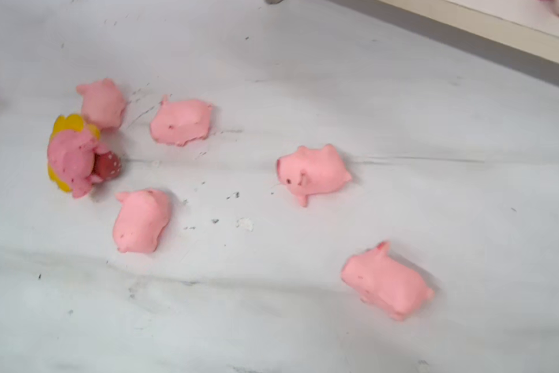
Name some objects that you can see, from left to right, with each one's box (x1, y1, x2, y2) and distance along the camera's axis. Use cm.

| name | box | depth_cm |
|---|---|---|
| pink and yellow figurine | [47, 114, 121, 199] | 27.8 |
| pink bear figurine | [47, 129, 110, 199] | 27.5 |
| pink plastic toy | [76, 79, 127, 129] | 32.2 |
| pink plastic toy | [112, 189, 171, 253] | 25.9 |
| pink plastic toy | [150, 97, 212, 146] | 29.3 |
| pink plastic toy | [276, 144, 352, 207] | 25.1 |
| pink plastic toy | [341, 241, 434, 320] | 21.2 |

